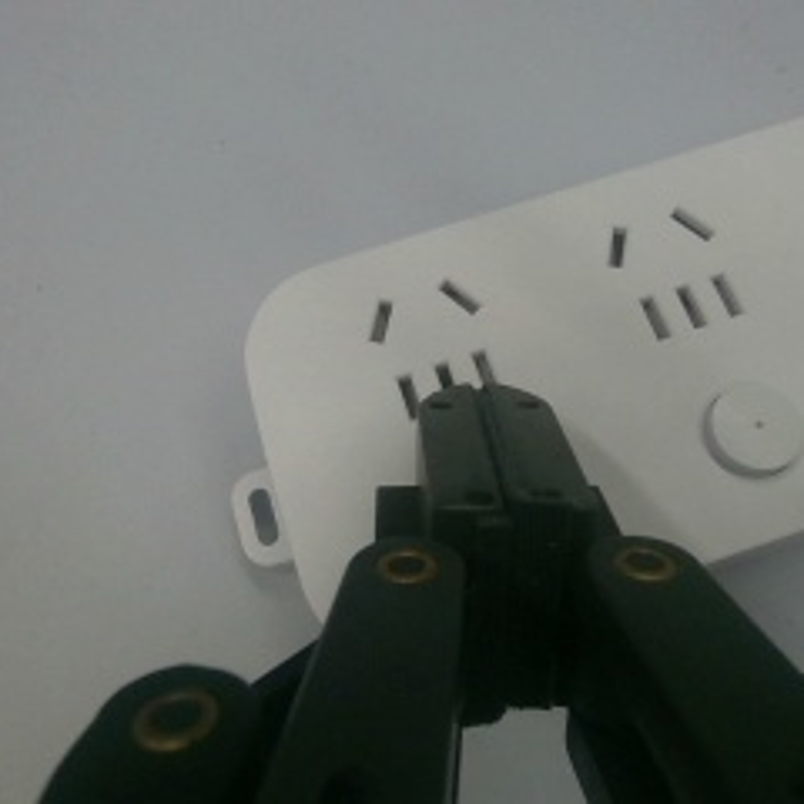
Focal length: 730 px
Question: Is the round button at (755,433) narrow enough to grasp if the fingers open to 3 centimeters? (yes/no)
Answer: yes

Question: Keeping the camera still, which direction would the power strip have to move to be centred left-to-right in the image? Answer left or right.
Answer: left

